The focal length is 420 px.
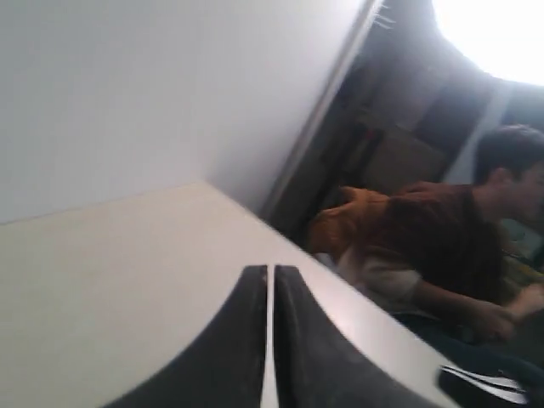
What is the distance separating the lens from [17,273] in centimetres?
53.4

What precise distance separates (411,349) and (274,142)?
2.109 ft

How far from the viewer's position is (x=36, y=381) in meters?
0.432

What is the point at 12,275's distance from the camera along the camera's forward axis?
52.8cm

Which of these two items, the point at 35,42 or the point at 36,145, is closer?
the point at 35,42

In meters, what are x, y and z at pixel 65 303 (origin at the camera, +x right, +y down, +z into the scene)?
(-0.257, 0.148, 0.531)

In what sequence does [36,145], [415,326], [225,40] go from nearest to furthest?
1. [36,145]
2. [225,40]
3. [415,326]

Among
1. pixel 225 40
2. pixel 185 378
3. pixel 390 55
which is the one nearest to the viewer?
pixel 185 378

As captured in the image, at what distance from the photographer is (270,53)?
90.8 cm

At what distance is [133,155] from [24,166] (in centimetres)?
19.5

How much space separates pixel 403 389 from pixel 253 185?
120.9 cm

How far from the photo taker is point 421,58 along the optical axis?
2051mm

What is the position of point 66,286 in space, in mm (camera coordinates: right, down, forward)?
(-267, 132, 553)

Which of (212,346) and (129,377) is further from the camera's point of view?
(129,377)

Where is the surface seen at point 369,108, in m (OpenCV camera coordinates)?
(0.503, -0.391, 2.133)

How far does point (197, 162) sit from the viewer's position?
928 millimetres

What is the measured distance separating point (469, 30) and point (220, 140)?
0.688 metres

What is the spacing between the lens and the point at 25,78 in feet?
1.592

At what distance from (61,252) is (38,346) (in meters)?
0.164

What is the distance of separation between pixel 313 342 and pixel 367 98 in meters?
2.153

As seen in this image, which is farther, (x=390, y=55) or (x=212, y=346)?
(x=390, y=55)

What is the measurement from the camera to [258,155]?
1162 mm

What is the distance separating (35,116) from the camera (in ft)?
1.731
